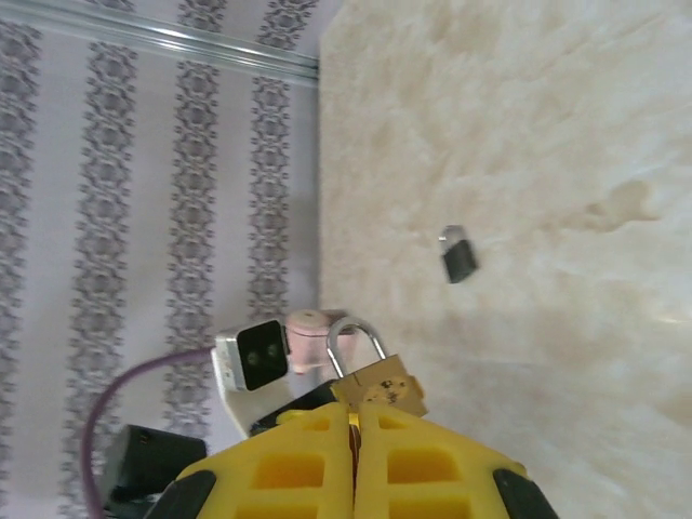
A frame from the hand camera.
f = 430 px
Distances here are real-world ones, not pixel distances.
Between pixel (45, 187) and pixel (238, 413), what's the distance? Reply in plain English. That's roughly 57.3 centimeters.
Between pixel (403, 450) and pixel (44, 127), how far is it? Reply in plain English. Straight line: 78.7 centimeters.
Answer this for the image: pixel (641, 423) closer to the camera than pixel (500, 335)? (Y/N) Y
